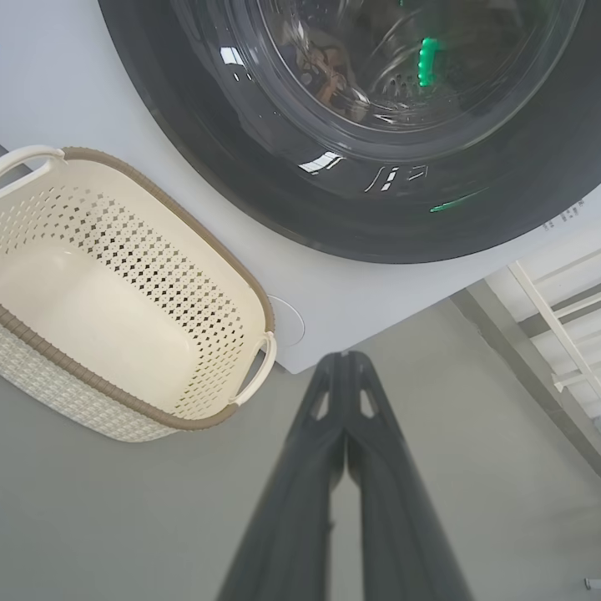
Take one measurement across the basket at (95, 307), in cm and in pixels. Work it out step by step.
Actual span ≈ 23.0 cm
Edge pixels: (27, 393), (178, 206)
Span in the image = sqrt((178 - 27)^2 + (393 - 206)^2) = 240 px
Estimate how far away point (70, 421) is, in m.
0.397
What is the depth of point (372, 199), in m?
0.396
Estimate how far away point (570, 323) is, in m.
1.574
